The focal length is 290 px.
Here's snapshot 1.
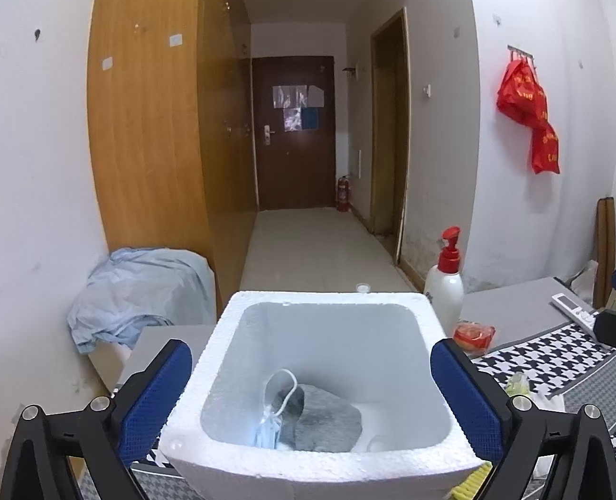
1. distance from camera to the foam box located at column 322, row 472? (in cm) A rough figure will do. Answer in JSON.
{"value_cm": 11}
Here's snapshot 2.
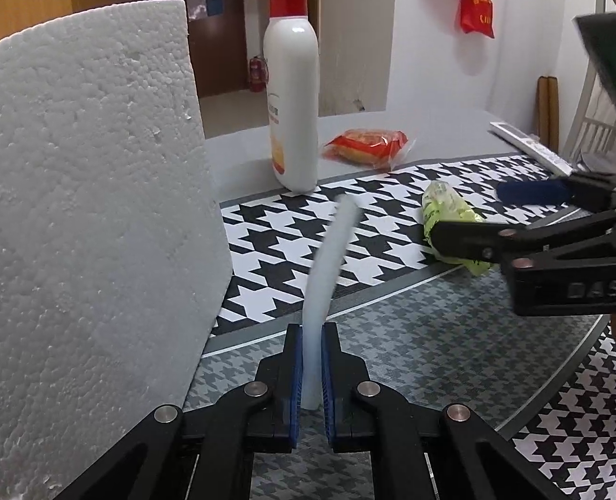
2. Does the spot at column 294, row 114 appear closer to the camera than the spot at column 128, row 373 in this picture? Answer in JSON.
{"value": false}
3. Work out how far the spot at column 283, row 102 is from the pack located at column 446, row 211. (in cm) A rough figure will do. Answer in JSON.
{"value_cm": 14}
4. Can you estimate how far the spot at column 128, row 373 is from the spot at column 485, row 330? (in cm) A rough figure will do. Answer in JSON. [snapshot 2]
{"value_cm": 19}
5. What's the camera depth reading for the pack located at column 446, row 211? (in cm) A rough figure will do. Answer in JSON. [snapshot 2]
{"value_cm": 18}
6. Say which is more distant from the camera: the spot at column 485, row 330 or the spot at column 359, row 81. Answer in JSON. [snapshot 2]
{"value": "spot at column 359, row 81"}
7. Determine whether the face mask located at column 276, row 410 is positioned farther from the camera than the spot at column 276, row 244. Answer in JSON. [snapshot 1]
{"value": false}
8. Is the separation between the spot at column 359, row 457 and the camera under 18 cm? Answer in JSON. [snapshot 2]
{"value": true}
